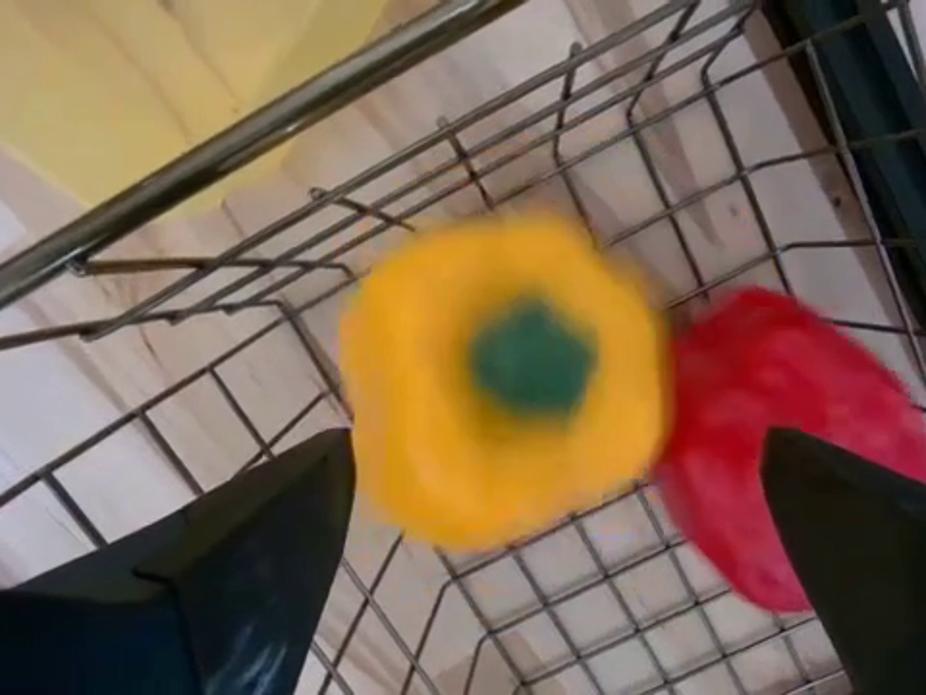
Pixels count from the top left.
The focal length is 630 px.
(1) If a tool must reach the yellow pepper @ <504, 334> from the side not facing the red pepper @ <770, 373>, is that left or right, from the camera's view?
Solution: Left.
(2) With x increasing rightward in the image, would sorting the list [the yellow pepper @ <504, 334>, the red pepper @ <770, 373>] by descending x leave it unchanged?
Solution: No.
